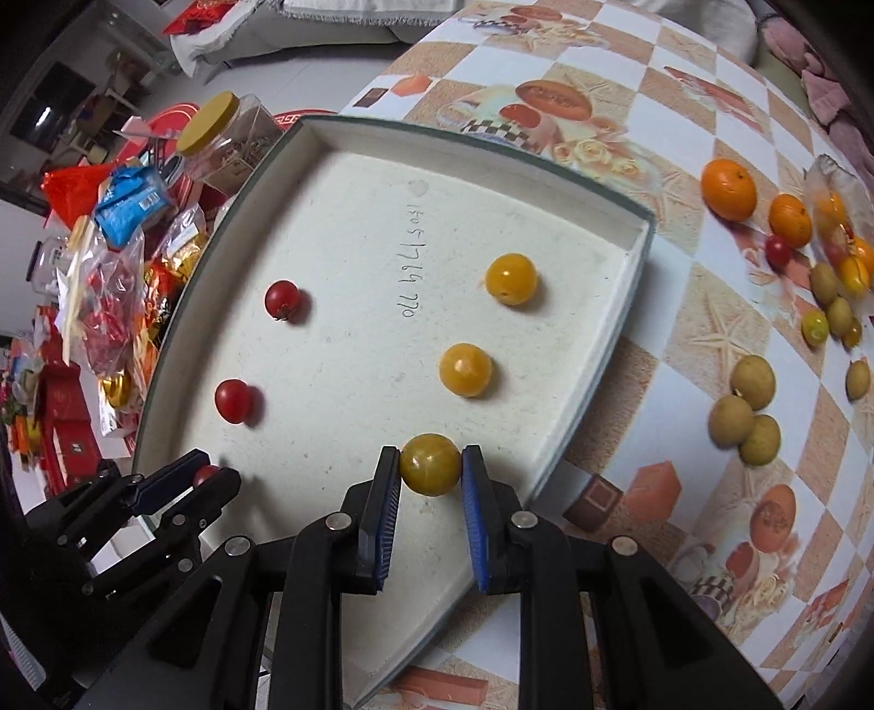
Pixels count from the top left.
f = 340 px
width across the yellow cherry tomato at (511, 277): 2 cm
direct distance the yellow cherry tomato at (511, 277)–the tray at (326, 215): 12 cm
